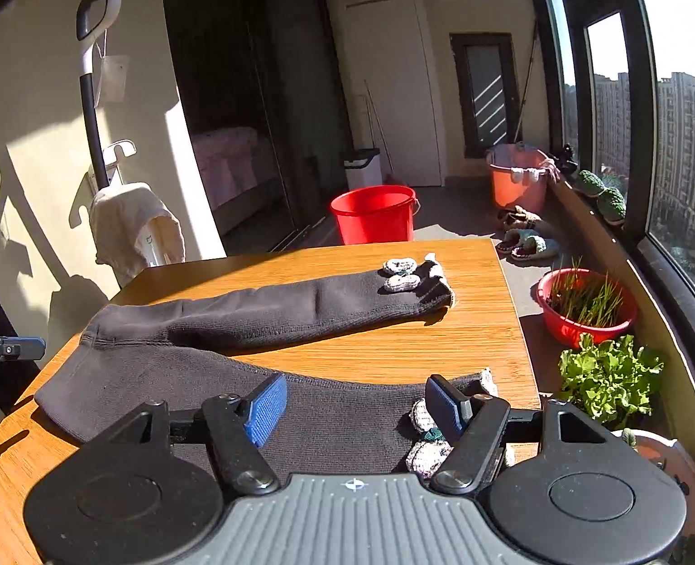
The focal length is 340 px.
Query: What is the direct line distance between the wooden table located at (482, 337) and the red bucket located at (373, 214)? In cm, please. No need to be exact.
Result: I'd say 97 cm.
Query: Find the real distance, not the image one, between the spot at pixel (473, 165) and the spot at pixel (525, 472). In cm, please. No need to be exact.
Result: roughly 257 cm
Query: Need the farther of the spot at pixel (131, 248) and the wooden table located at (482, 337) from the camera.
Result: The spot at pixel (131, 248) is farther.
